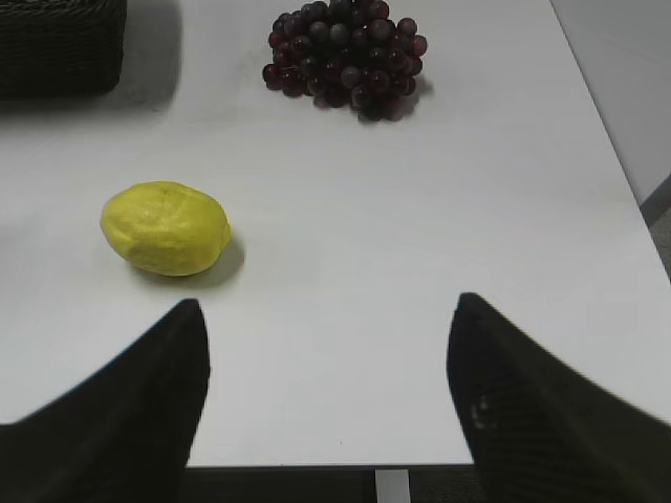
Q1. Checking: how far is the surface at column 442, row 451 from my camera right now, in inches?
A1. About 12 inches.

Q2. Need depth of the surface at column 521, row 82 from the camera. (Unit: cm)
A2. About 50 centimetres from the camera.

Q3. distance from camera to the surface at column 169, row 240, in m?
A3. It's roughly 0.34 metres from the lens.

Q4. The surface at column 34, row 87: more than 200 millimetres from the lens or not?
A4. yes

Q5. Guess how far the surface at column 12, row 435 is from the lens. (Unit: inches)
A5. About 3 inches from the camera.

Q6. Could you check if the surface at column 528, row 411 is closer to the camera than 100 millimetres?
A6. yes

